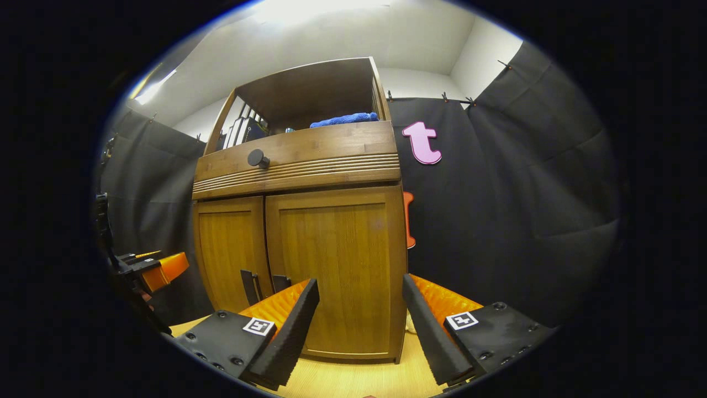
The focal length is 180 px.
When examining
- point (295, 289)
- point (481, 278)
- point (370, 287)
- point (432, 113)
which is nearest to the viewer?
point (295, 289)

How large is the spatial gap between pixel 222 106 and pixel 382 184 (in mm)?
716

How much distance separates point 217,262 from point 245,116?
0.711 metres

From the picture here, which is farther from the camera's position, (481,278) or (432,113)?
(432,113)

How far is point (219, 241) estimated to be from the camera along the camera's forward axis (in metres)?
0.340

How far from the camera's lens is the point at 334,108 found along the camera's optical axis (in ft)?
2.337

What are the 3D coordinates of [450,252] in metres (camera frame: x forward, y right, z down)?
(0.755, 0.478, 0.276)

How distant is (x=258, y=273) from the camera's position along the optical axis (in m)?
0.327

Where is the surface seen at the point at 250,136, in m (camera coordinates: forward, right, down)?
(0.479, -0.349, -0.252)

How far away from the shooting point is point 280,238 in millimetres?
326

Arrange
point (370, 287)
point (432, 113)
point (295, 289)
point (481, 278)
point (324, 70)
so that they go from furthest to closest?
point (432, 113)
point (481, 278)
point (324, 70)
point (370, 287)
point (295, 289)

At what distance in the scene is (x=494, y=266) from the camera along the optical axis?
0.672 meters

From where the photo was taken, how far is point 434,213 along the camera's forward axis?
79.6cm

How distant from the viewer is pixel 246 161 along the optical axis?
13.83 inches

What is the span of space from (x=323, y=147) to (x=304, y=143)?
49mm

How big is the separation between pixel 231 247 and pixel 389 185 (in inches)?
15.53

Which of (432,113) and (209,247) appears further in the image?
(432,113)

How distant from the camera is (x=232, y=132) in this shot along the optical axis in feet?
1.505

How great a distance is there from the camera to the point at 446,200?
0.790 metres

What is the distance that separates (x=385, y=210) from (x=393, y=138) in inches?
6.62

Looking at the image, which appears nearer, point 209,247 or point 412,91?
point 209,247

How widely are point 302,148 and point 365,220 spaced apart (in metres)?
0.213

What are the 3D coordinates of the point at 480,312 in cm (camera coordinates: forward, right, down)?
(6.1, 7.1, 6.9)
